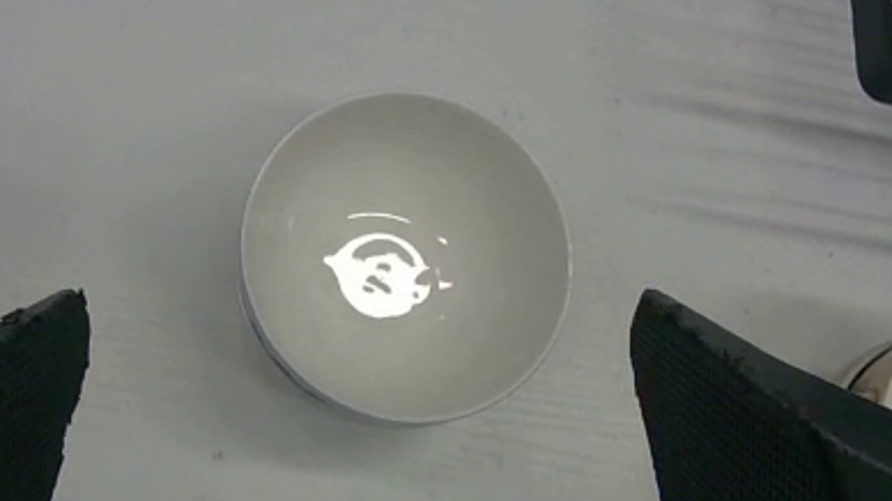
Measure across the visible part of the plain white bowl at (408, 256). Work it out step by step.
Real size ≈ 11.6 cm
Opposite edges: (256, 185), (552, 333)
Size in the image = sqrt((552 - 256)^2 + (333 - 185)^2) = 331 px
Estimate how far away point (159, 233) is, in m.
0.384
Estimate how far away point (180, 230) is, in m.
0.386
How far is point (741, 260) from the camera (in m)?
0.432
